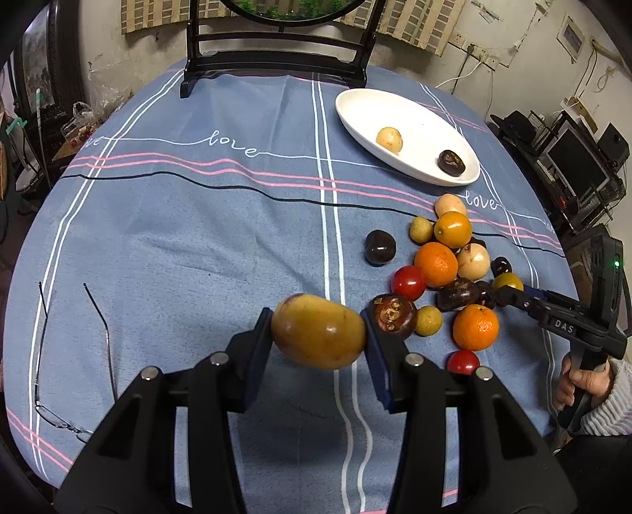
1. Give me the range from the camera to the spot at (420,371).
0.070 m, roughly.
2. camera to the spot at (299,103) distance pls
I'd say 0.345 m.
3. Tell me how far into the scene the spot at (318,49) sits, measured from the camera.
Somewhere near 0.813 m.
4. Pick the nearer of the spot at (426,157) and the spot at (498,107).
the spot at (426,157)
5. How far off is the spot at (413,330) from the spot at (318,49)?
I get 1.161 m.
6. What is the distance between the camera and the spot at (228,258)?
The spot at (228,258) sits about 0.186 m away.
